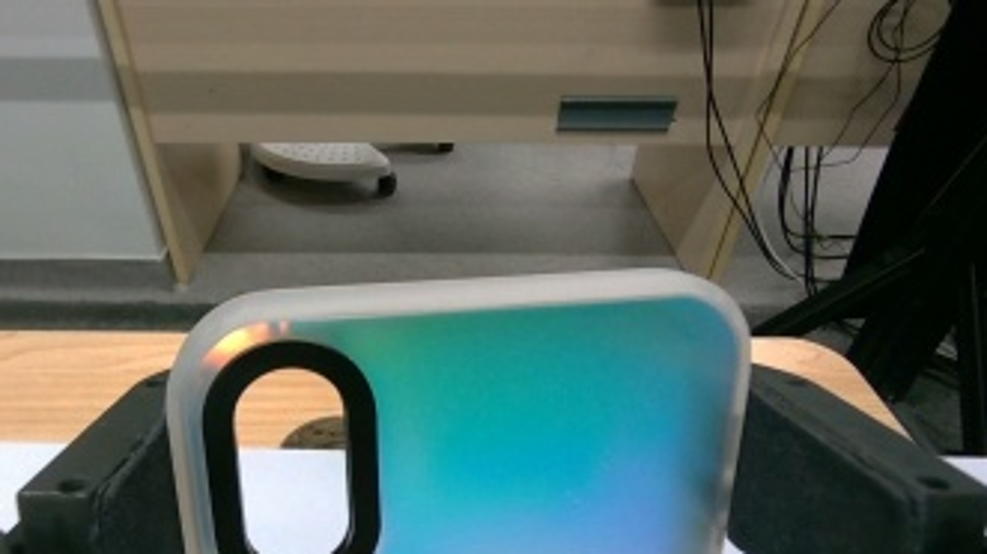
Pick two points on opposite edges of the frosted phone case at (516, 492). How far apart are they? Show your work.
Physical span ≈ 6.9 cm
Edge pixels: (180, 492), (726, 492)
Span in pixels = 726 - 180 = 546 px
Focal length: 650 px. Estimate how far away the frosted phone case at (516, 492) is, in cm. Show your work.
Distance from the camera = focal length * physical span / span in pixels = 650 * 6.9 / 546 = 8.2 cm
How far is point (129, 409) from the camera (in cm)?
8.3
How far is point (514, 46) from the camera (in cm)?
112.9
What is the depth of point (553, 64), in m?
1.147
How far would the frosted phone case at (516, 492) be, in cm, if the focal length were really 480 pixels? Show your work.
Distance from the camera = focal length * physical span / span in pixels = 480 * 6.9 / 546 = 6.1 cm
